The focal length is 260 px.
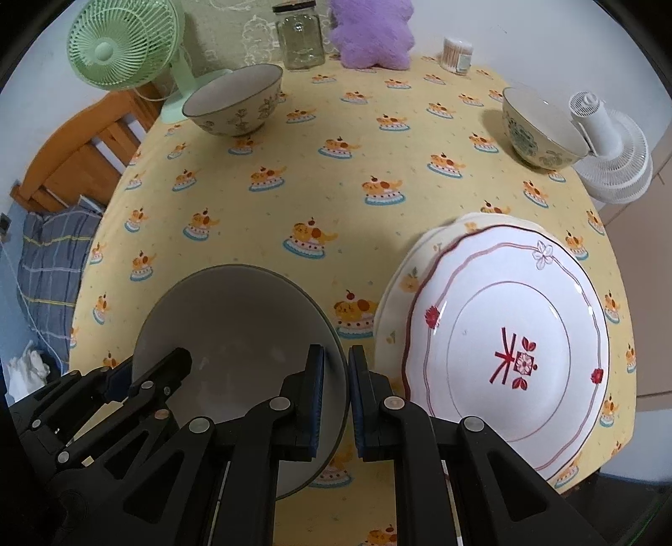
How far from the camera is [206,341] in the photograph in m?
0.15

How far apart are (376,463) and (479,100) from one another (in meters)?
0.48

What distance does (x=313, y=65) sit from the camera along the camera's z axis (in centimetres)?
33.5

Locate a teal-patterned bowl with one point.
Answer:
(542,127)

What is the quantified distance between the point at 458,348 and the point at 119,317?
314 mm

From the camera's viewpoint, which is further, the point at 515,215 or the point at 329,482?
the point at 515,215

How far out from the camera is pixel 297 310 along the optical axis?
0.13 m

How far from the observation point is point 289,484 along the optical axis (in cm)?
9.2

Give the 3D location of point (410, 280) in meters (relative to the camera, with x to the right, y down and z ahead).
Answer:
(0.046, -0.005, 0.152)

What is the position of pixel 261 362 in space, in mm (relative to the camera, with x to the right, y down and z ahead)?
(-45, 46, 151)

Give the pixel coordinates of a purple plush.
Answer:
(372, 33)

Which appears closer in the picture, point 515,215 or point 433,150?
point 515,215

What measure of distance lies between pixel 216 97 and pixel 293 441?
373 mm

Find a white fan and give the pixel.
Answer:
(613, 155)

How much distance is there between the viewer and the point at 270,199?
232mm

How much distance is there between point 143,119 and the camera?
39.7cm

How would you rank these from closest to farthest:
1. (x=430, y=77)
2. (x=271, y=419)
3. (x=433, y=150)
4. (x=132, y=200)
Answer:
(x=271, y=419), (x=433, y=150), (x=132, y=200), (x=430, y=77)

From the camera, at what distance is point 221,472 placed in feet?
0.20

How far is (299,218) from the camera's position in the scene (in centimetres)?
22.2

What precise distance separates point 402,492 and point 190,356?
144mm

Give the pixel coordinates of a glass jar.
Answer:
(299,40)
